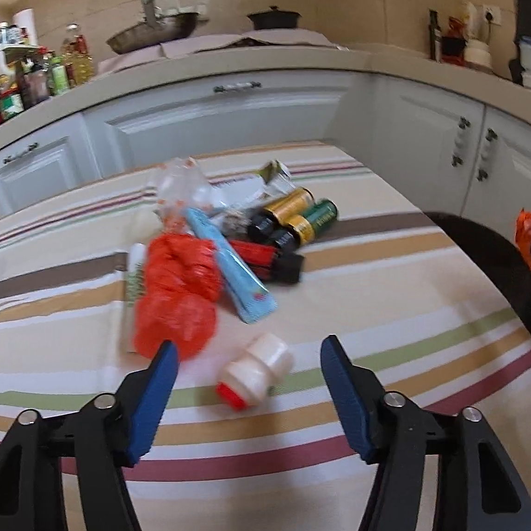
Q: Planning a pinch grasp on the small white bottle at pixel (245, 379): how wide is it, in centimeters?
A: It measures about 2.0 cm.
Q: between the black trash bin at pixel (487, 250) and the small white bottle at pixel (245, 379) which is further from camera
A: The black trash bin, by depth.
